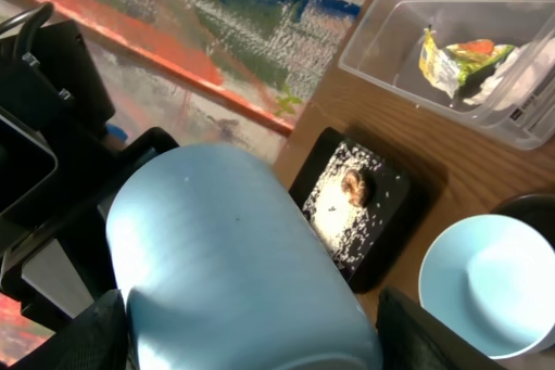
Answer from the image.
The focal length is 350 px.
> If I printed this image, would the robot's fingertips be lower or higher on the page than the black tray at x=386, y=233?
lower
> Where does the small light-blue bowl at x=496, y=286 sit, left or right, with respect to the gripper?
right
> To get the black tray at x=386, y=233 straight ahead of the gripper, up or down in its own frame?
down
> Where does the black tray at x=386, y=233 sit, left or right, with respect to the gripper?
right
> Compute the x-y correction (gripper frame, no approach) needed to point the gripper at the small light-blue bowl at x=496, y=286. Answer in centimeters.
21.8 centimeters right; 14.4 centimeters down
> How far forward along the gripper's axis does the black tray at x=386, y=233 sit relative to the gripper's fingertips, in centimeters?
29.2 centimeters
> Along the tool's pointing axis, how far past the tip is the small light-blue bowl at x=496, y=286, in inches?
7.3 inches
